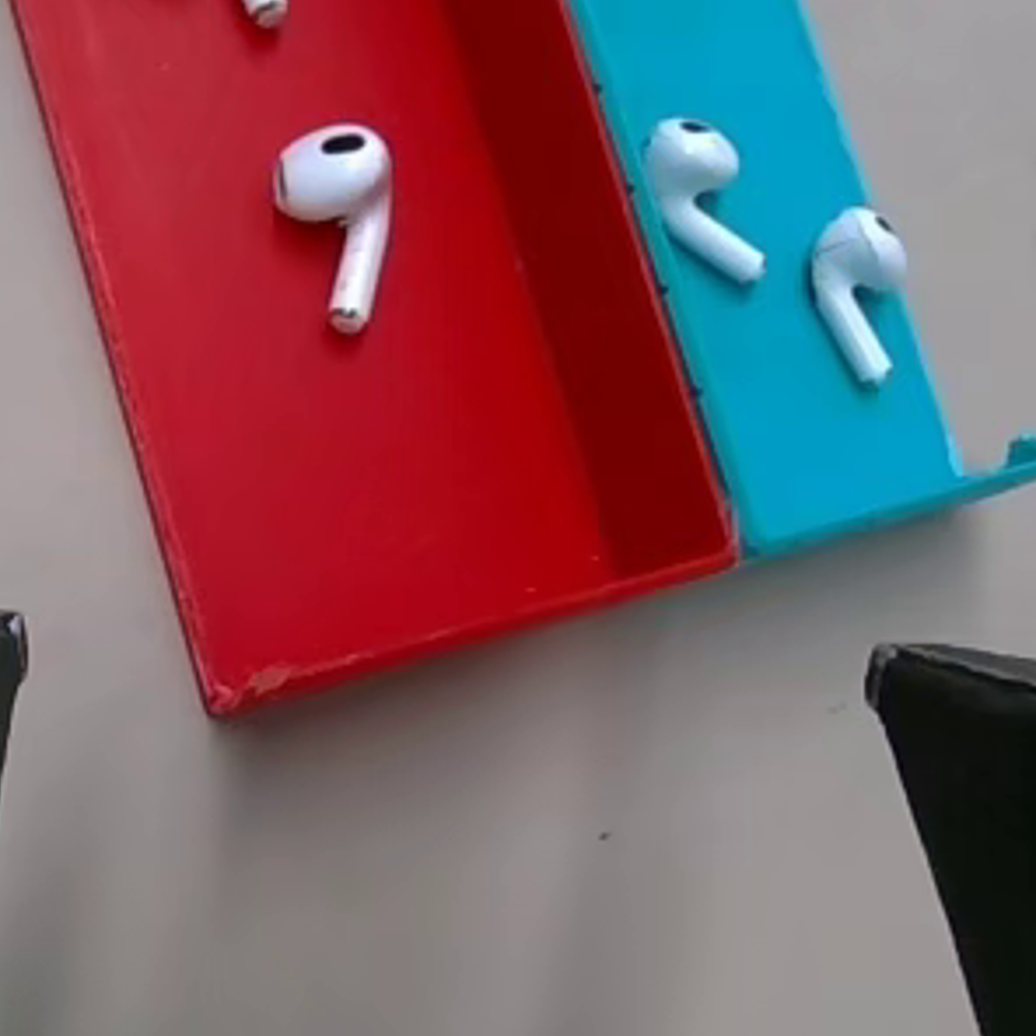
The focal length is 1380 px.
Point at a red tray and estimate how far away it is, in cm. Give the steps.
Position in the image: (456, 474)
Edge pixels: (80, 239), (589, 94)
Size in pixels = sqrt((589 - 80)^2 + (239 - 94)^2) = 529 px
Actual size ≈ 7.9 cm
Depth = focal length * actual size / size in pixels = 1380 * 7.9 / 529 = 20.6 cm
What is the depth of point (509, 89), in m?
0.220
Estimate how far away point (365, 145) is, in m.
0.207
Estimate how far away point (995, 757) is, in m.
0.087
